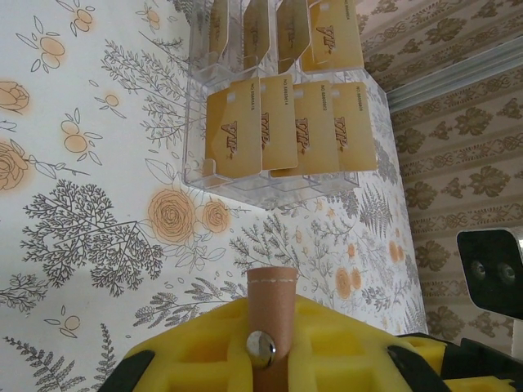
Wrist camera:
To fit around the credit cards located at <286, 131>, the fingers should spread 3 cm.
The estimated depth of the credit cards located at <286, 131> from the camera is 25 cm.
